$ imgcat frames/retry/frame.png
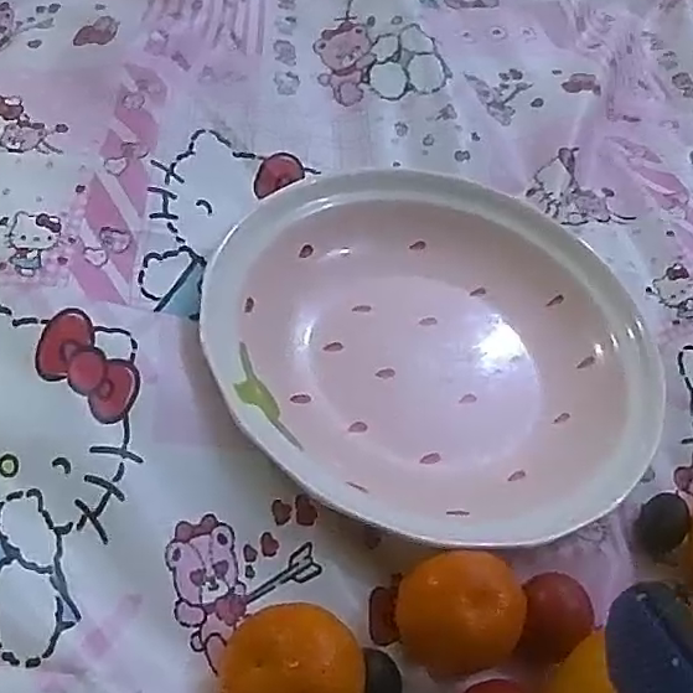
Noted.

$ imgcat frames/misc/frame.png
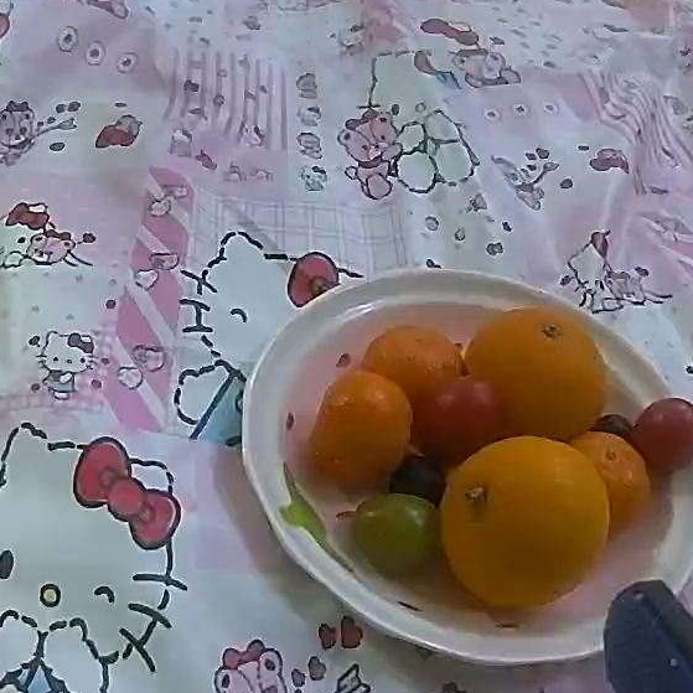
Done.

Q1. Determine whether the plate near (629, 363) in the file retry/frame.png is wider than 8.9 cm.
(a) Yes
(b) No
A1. (a)

